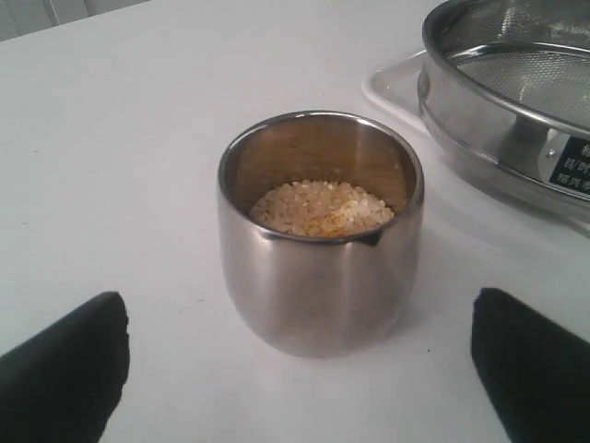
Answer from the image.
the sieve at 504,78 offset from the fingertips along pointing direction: 0.231 metres.
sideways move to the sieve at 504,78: Right: 0.146 metres.
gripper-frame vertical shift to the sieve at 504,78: Up: 0.039 metres.
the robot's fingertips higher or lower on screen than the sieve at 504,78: Lower.
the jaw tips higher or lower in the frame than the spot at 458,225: Lower.
